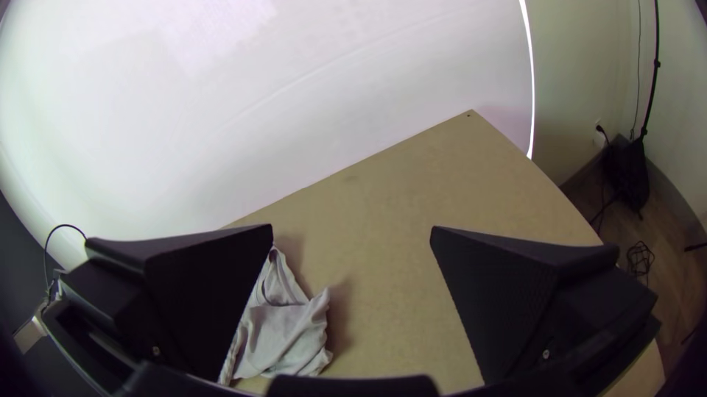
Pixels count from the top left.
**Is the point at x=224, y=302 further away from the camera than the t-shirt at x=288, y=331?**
No.

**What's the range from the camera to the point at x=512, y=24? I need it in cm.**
45.3 cm.

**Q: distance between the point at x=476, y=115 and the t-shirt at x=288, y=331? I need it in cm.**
54.0 cm.

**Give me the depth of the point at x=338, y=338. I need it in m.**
0.294 m.

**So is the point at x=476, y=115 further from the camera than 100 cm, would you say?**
No.

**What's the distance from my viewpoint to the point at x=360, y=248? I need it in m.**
0.395 m.

